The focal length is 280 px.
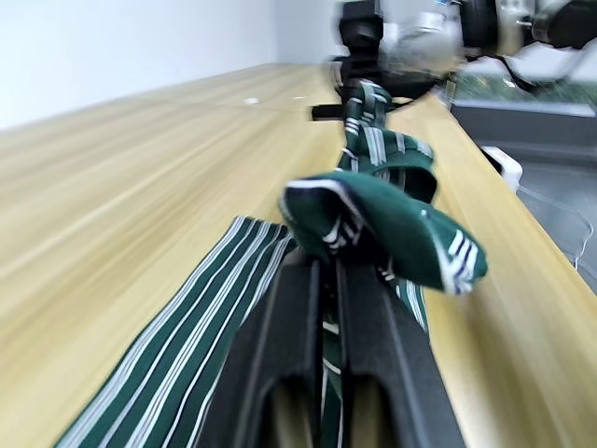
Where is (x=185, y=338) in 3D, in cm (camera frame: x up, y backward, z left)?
(-7.3, -20.6, 8.9)

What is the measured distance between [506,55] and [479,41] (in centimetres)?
3.9

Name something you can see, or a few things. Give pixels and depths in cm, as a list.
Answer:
- T-shirt (374, 225): 7.2 cm

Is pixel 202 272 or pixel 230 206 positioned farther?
pixel 230 206

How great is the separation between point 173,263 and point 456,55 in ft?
1.223

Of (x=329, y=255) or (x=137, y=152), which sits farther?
(x=137, y=152)

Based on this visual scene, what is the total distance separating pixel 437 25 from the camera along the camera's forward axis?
30.0 cm

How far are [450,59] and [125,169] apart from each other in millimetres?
462

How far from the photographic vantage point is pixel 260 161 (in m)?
0.480

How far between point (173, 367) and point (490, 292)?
10.38 inches

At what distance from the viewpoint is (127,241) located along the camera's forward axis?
0.992 feet

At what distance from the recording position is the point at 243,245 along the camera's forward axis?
0.956ft

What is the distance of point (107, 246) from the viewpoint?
294 mm

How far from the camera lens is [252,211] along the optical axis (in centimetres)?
35.5

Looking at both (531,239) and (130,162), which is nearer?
(531,239)

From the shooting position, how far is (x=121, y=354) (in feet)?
0.665

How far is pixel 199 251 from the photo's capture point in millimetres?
291

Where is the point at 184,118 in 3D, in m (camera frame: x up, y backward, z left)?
(0.280, -0.658, 0.285)
